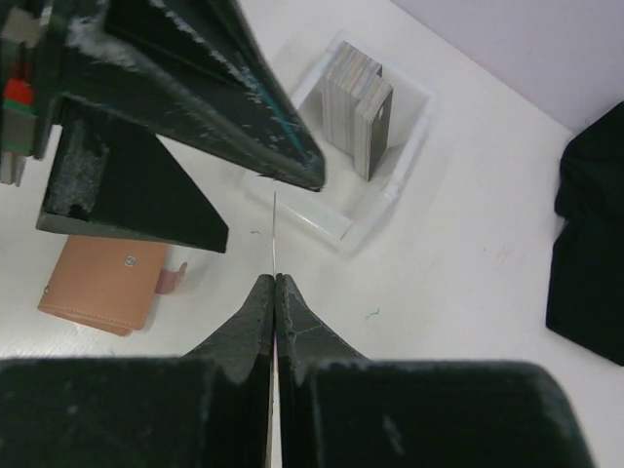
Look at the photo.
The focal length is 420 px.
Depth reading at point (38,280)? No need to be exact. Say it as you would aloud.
three hundred nineteen millimetres
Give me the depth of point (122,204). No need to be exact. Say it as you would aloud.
one hundred seventy-two millimetres
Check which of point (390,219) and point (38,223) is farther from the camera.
point (390,219)
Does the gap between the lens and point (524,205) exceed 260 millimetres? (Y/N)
Y
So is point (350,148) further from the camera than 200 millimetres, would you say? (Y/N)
Y
